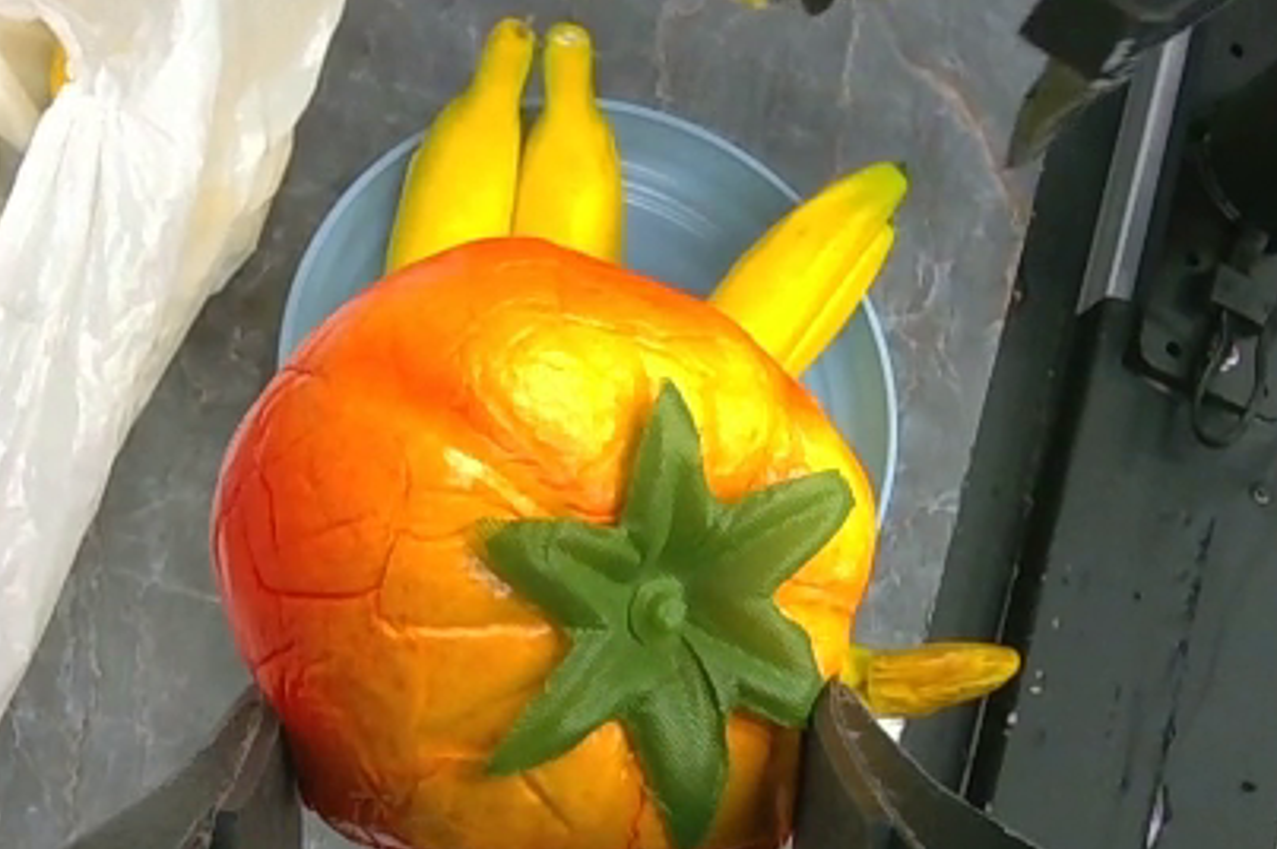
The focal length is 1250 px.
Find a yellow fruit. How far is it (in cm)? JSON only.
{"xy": [568, 197], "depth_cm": 36.2}
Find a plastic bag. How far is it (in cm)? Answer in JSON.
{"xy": [144, 172], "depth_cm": 22.5}
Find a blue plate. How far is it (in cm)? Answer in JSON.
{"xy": [701, 197], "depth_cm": 42.1}
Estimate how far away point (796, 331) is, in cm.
36.1
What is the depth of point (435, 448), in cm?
11.8
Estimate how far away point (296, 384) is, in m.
0.126
